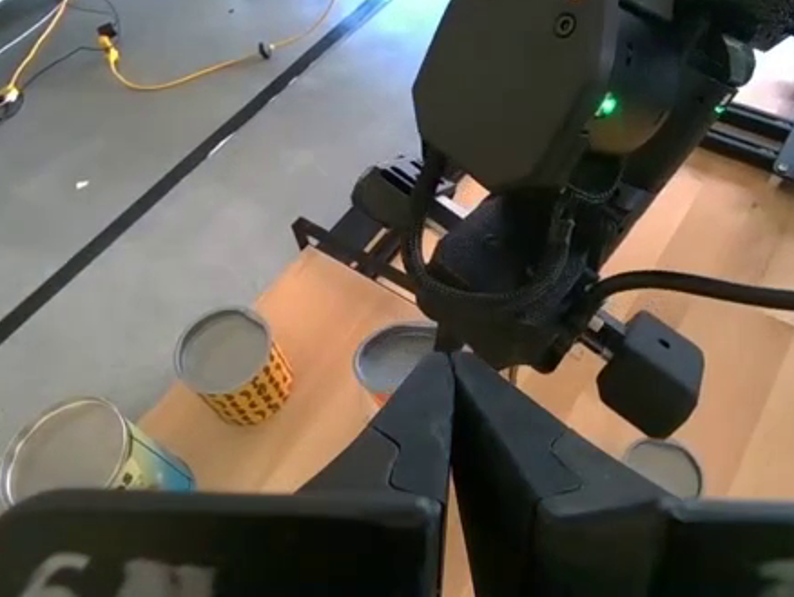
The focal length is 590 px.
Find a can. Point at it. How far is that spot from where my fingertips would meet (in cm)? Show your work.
Where the fingertips would meet: pixel (445, 379), depth ≈ 11.0 cm
Can: pixel (231, 363), depth ≈ 38.2 cm
Forward = object depth − fingertip depth = 38.2 − 11.0 = 27.2 cm
Right of the fingertips ≈ -11.4 cm
Down from the fingertips ≈ 3.8 cm
Straight-line distance = √(forward² + right² + down²) = √(27.2² + (-11.4)² + 3.8²) = 29.7 cm
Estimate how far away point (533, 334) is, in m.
0.221
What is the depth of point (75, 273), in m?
1.820
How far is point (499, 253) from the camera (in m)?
0.226
